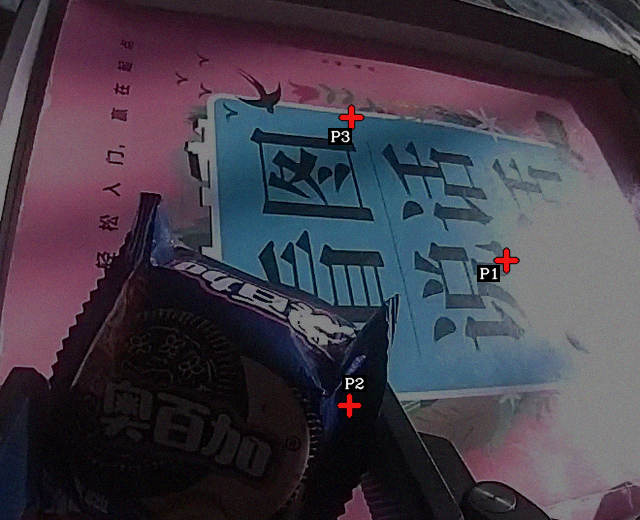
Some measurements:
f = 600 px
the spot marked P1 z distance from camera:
207 mm
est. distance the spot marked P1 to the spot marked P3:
79 mm
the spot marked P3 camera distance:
225 mm
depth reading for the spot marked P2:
102 mm
